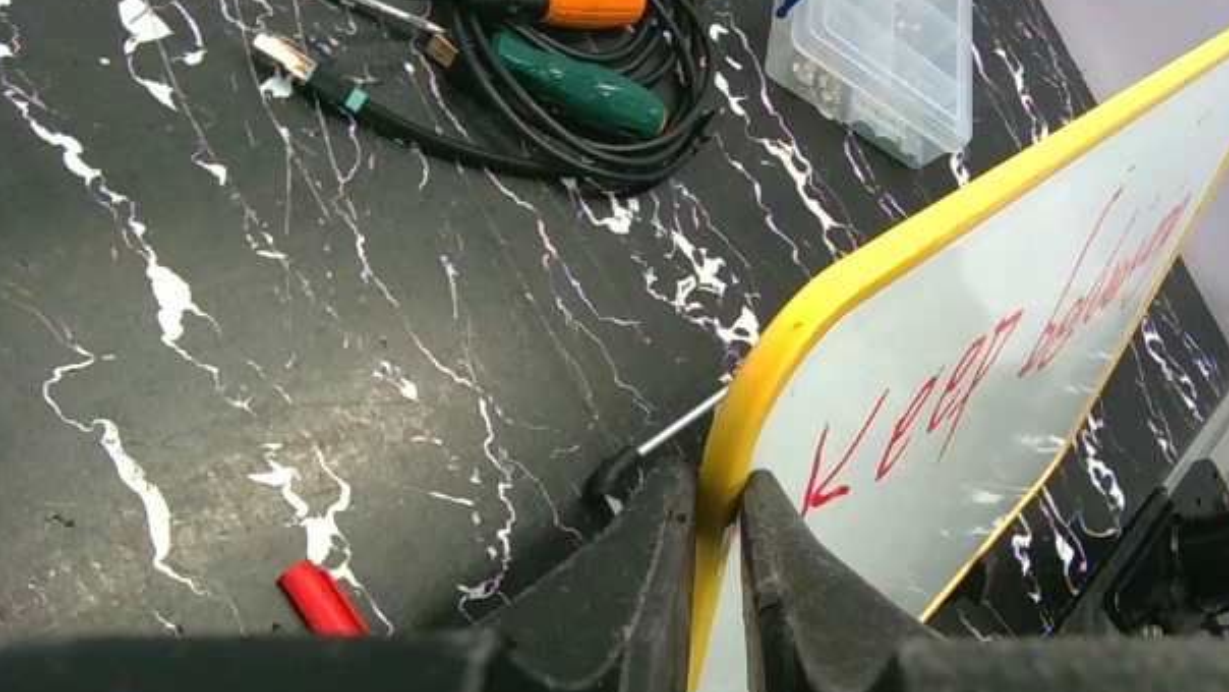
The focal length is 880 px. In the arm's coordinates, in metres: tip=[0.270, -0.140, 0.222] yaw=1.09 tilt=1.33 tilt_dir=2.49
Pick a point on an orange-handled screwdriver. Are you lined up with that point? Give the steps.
Orange-handled screwdriver: pixel (576, 1)
Going straight down, the gripper lands at: (714, 477)
Gap right in the picture ≈ 0.041 m, ignoring height (the point only appears left of the landing spot because of the viewpoint)
Gap up in the picture ≈ 0.281 m
Picture right, in the arm's axes = (cos(yaw), sin(yaw)) = (cos(1.09), sin(1.09)) = (0.462, 0.887)
Picture up, in the arm's axes = (-sin(yaw), cos(yaw)) = (-0.887, 0.462)
Move = gap right · picture right + gap up · picture up = 0.041 · (0.462, 0.887) + 0.281 · (-0.887, 0.462) = (-0.230, 0.166) m
New position = tip + move = (0.270, -0.140) + (-0.230, 0.166) = (0.040, 0.026) m
Length of the move = √((-0.230)² + 0.166²) = 0.284 m
Lined up (within 0.02 m)? 0.284 ≥ 0.02, so no
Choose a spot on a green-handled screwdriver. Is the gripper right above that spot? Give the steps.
Green-handled screwdriver: pixel (576, 84)
Going straight down, the gripper lands at: (714, 477)
Gap right in the picture ≈ 0.048 m, ignoring height (the point only appears left of the landing spot because of the viewpoint)
Gap up in the picture ≈ 0.238 m
Picture right, in the arm's axes = (cos(yaw), sin(yaw)) = (cos(1.09), sin(1.09)) = (0.462, 0.887)
Picture up, in the arm's axes = (-sin(yaw), cos(yaw)) = (-0.887, 0.462)
Move = gap right · picture right + gap up · picture up = 0.048 · (0.462, 0.887) + 0.238 · (-0.887, 0.462) = (-0.189, 0.153) m
New position = tip + move = (0.270, -0.140) + (-0.189, 0.153) = (0.081, 0.013) m
Length of the move = √((-0.189)² + 0.153²) = 0.243 m
Lined up (within 0.02 m)? 0.243 ≥ 0.02, so no
